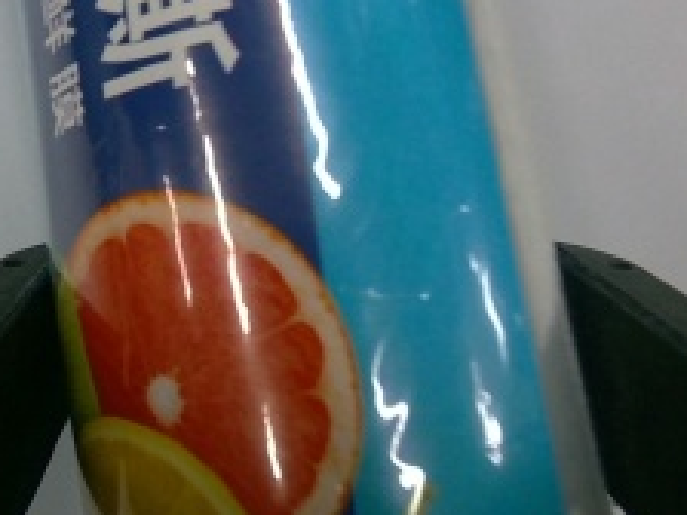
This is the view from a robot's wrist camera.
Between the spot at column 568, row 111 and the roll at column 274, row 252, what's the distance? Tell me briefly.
I get 90 mm.
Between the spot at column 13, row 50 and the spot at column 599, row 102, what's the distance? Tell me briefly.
I get 105 mm.
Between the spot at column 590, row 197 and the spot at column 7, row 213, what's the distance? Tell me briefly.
I get 101 mm.
